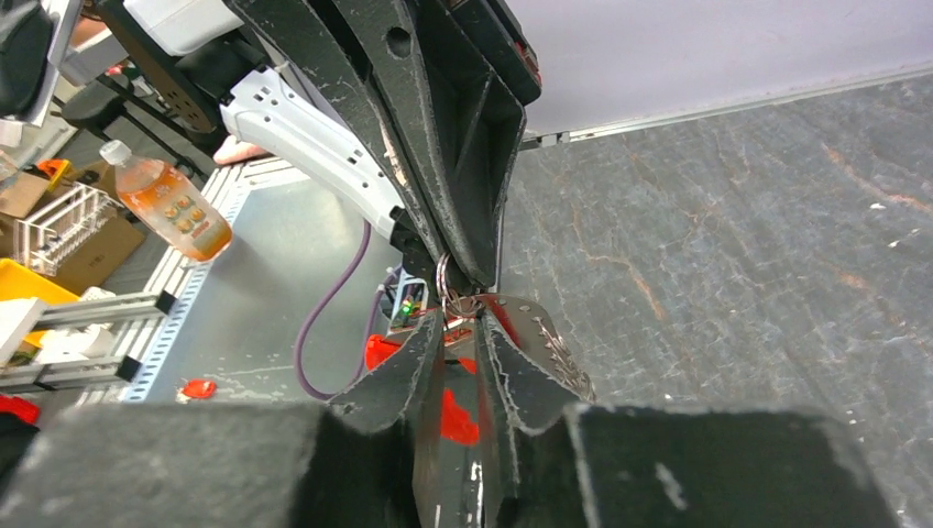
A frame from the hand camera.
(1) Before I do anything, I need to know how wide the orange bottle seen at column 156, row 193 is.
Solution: It measures about 8.7 centimeters.
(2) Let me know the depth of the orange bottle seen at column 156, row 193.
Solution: 64.1 centimeters, roughly.
